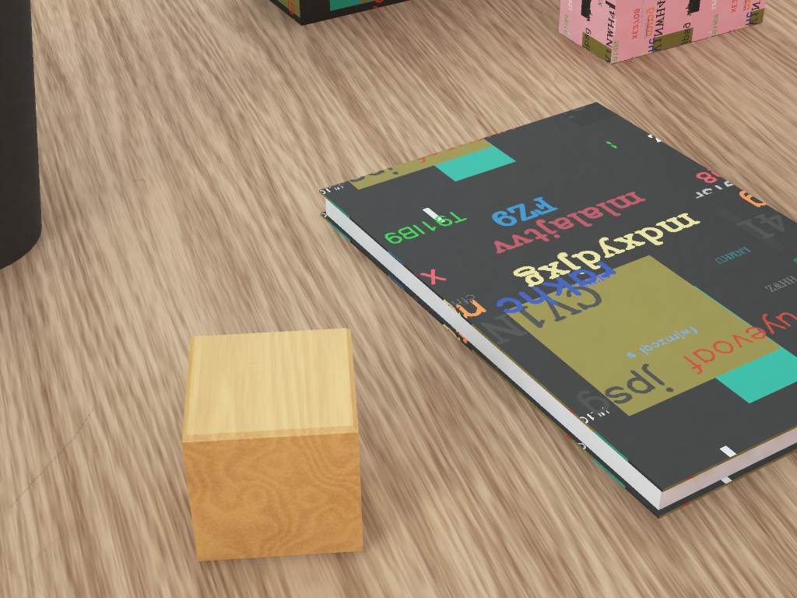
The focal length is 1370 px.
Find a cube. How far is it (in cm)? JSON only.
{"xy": [272, 444], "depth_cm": 34.7}
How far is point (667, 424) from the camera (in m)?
0.397
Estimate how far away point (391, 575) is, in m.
0.365
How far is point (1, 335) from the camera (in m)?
0.455
